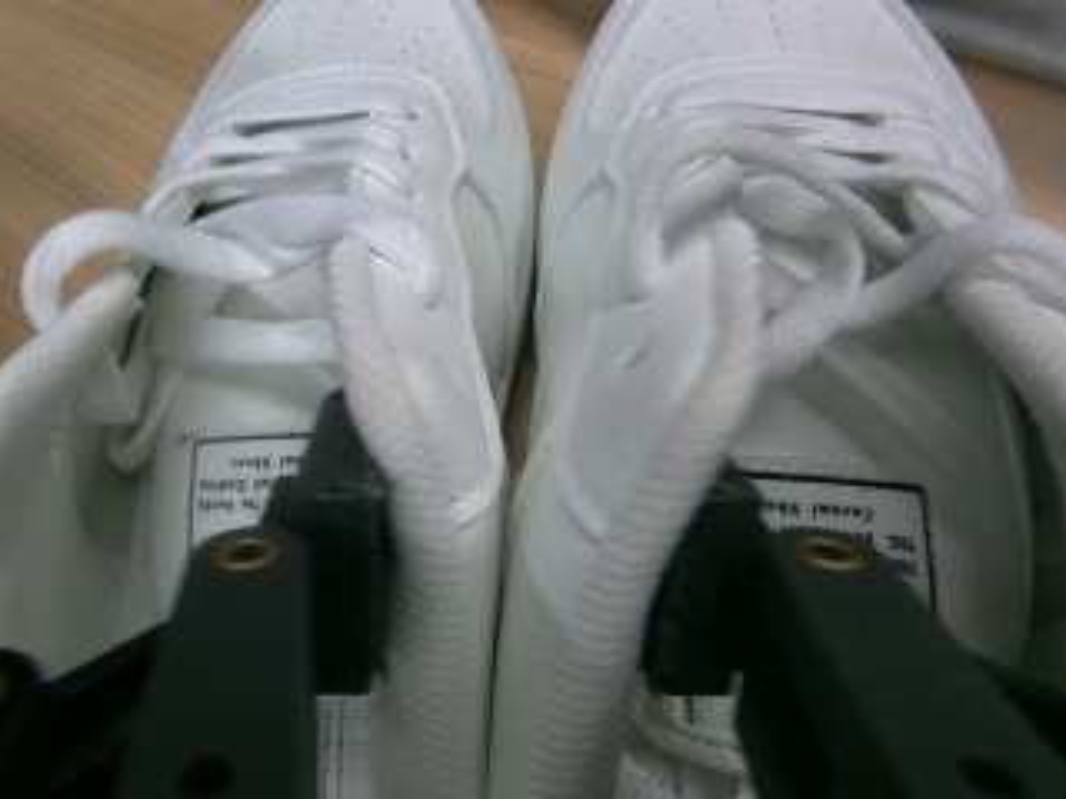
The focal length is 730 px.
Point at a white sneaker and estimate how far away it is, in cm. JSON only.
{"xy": [341, 277], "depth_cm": 9.4}
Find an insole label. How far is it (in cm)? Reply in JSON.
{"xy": [871, 507], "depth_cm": 9.4}
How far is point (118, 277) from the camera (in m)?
0.094
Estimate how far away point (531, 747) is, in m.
0.079
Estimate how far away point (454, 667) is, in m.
0.083
